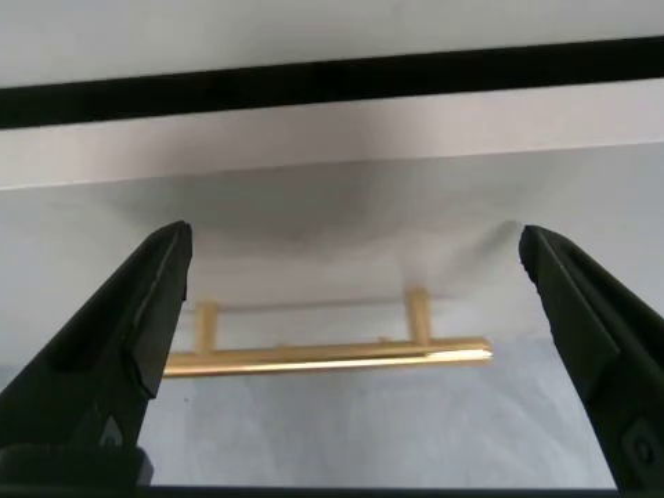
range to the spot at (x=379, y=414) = 57.8cm.
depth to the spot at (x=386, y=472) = 58.5cm.
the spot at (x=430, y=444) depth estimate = 57.3cm.
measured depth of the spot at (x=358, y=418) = 57.4cm.
